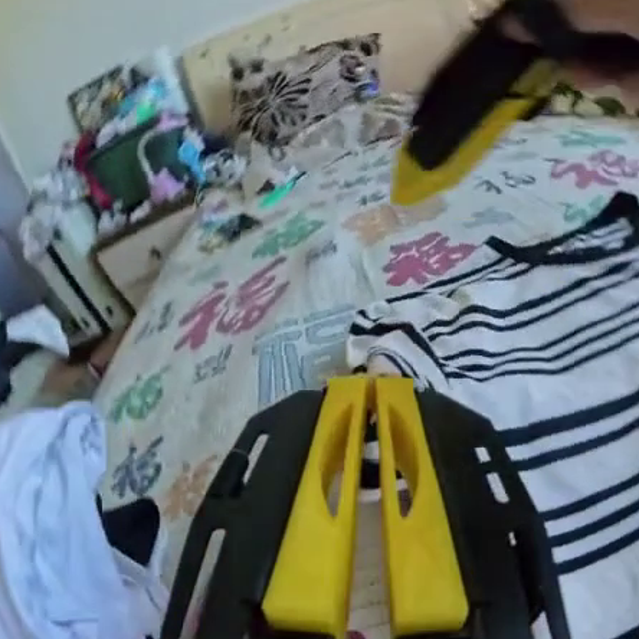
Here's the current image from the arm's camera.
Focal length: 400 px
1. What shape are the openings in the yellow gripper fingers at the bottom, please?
Elongated, with curved edges
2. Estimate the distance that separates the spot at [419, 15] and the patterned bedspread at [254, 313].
172.8 centimetres
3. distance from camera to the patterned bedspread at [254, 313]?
58.0 centimetres
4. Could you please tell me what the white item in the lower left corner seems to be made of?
Soft fabric
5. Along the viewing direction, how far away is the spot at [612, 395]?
24.1 centimetres
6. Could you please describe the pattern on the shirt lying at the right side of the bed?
It has dark horizontal stripes on a white background.
